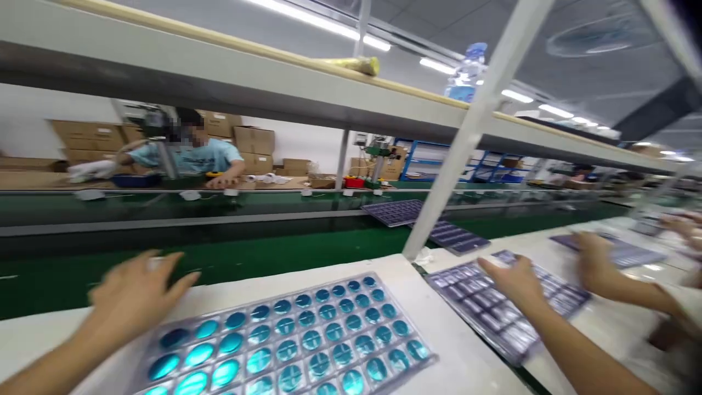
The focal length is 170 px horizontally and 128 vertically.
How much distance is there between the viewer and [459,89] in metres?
0.378

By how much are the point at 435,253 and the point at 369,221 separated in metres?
0.287

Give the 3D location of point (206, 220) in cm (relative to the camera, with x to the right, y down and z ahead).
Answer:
(-71.9, 15.3, 86.3)

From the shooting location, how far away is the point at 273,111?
2.379 ft

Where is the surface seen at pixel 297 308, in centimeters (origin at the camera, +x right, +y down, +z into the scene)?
(-9.9, 27.2, 31.9)

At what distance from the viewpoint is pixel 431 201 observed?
405 millimetres

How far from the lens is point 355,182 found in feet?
3.674

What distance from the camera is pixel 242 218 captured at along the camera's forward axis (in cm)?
90.1

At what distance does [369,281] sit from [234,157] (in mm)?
1273

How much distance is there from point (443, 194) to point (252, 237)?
0.981 m

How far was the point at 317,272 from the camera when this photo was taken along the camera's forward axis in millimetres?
407

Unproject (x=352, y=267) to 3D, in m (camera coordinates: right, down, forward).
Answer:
(0.004, 0.234, 0.436)

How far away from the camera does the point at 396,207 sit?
0.844 m

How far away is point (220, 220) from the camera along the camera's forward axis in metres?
0.875

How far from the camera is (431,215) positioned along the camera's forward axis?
413mm
